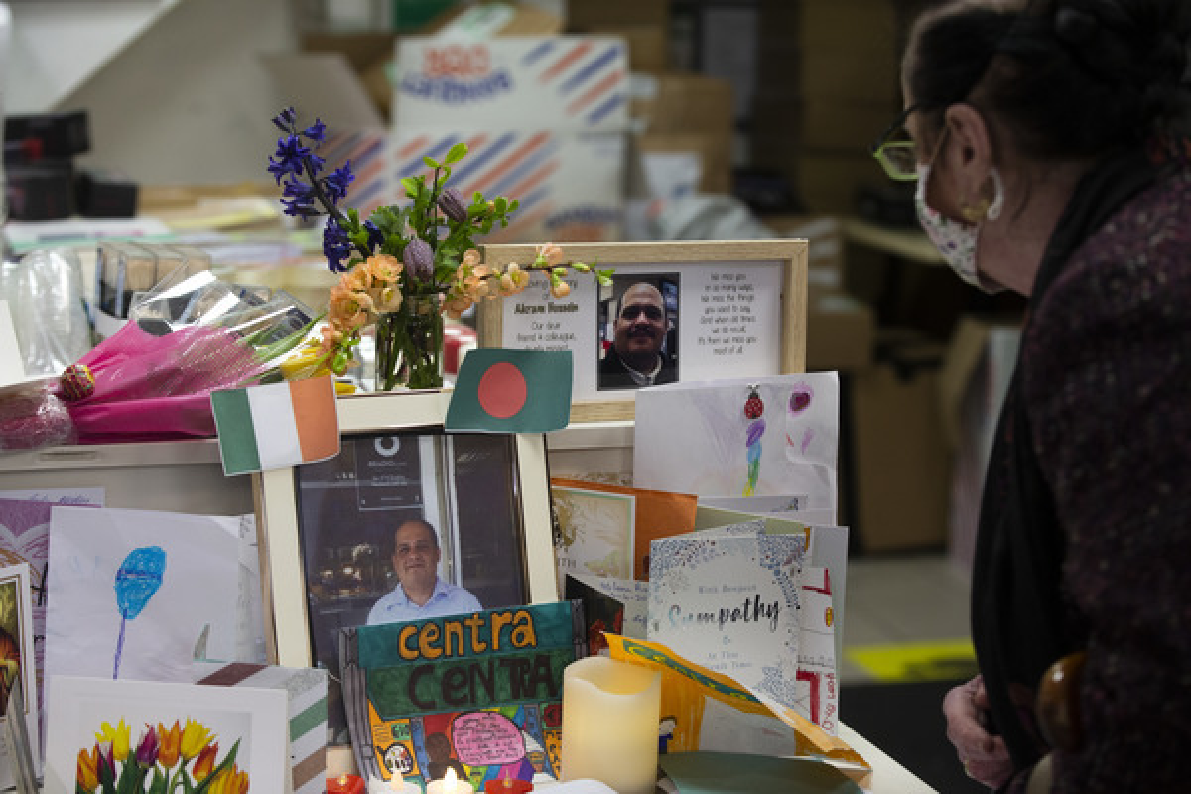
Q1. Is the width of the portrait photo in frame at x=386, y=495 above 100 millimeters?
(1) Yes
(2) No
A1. 1

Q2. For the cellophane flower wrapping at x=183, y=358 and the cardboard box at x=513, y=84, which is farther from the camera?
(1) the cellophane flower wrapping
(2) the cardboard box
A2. 2

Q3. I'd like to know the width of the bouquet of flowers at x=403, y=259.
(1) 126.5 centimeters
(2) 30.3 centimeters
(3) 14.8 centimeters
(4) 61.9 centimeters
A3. 2

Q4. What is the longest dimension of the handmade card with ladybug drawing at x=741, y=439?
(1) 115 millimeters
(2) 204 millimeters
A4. 2

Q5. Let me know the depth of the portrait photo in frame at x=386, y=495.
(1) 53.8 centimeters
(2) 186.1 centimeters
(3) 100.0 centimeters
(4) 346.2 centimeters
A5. 2

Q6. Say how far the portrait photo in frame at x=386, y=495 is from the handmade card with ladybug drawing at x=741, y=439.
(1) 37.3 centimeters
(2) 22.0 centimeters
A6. 1

